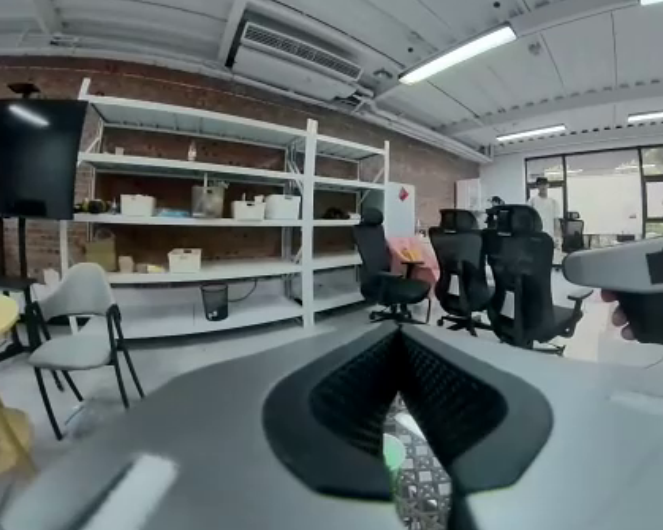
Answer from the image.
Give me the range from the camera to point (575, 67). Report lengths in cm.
116.8 centimeters
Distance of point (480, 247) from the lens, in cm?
147.4 centimeters
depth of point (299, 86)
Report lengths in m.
2.316 meters
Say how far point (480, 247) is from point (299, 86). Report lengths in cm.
258.7 centimeters
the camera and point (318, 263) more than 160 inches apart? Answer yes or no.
No
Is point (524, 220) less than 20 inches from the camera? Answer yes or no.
No
